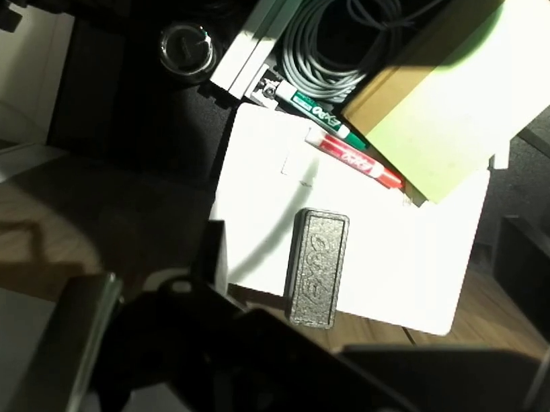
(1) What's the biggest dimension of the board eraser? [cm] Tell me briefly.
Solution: The maximum extent of the board eraser is roughly 13.3 centimeters.
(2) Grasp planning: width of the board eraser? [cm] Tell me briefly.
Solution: The estimated width of the board eraser is 6.0 centimeters.
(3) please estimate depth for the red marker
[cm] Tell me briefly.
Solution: The distance between the lens and the red marker is 56.0 centimeters.
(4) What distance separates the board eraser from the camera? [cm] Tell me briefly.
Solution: The z-distance from the camera to the board eraser is 55.3 centimeters.
